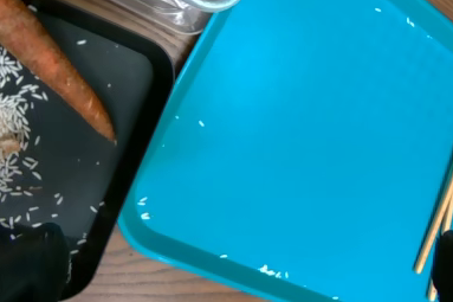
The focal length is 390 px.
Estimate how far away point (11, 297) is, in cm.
7.4
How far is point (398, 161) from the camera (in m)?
0.38
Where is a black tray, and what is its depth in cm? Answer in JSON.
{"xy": [89, 167], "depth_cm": 28.4}
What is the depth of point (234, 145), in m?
0.32
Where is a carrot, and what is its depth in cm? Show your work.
Position in the image: (7, 19)
Opposite edges: (35, 73), (60, 48)
Apparent span = √((60 - 35)² + (73 - 48)²) = 35 px
Actual span ≈ 2.3 cm
Depth = focal length · actual span / apparent span = 390 · 2.3 / 35 = 25.6 cm
